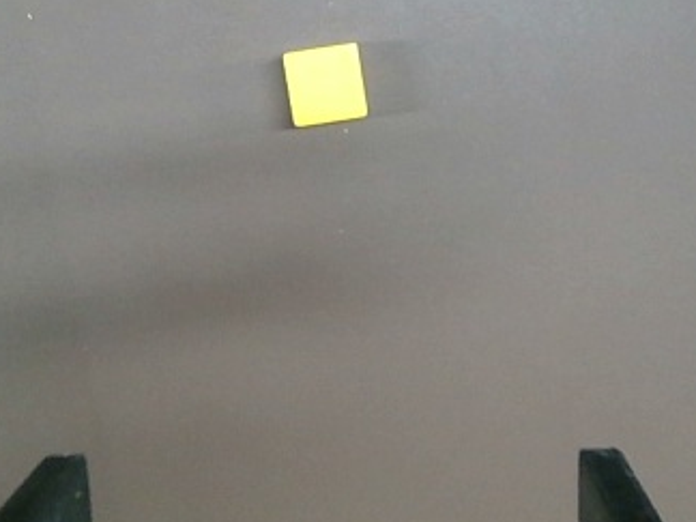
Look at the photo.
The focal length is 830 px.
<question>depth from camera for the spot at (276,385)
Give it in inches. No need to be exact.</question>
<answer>26 in</answer>
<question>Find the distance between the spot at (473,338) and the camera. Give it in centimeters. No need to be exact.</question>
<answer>64 cm</answer>
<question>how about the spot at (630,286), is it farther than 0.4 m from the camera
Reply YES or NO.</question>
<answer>YES</answer>
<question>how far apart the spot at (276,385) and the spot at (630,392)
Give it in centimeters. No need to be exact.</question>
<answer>27 cm</answer>
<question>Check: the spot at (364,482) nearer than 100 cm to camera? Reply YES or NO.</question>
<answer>YES</answer>
